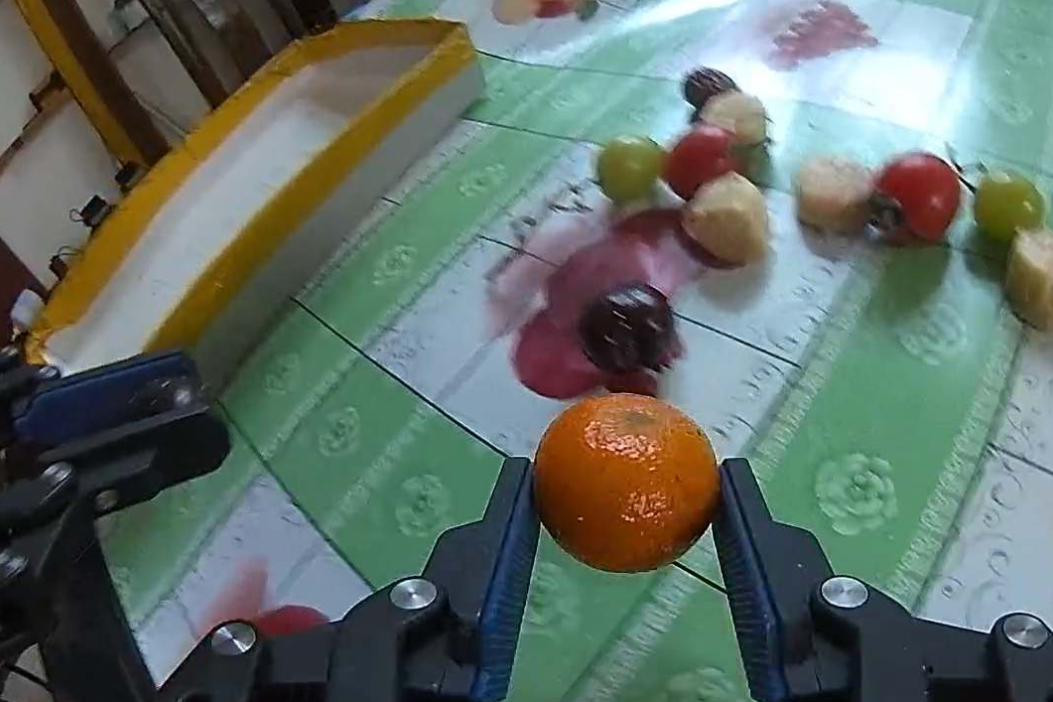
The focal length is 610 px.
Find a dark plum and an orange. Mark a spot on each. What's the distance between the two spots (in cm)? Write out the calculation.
Dark plum: at (629, 328), depth: about 17.3 cm
Orange: at (624, 496), depth: about 10.1 cm
Offset in the image plane: about 2.8 cm
Depth offset = 17.3 - 10.1 = 7.2 cm
Straight-line distance = sqrt(offset in the image plane^2 + depth offset^2) = sqrt(2.8^2 + 7.2^2) = 7.7 cm
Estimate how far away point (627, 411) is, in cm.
11.3
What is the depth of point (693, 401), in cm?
17.6
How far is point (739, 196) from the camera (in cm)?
19.3
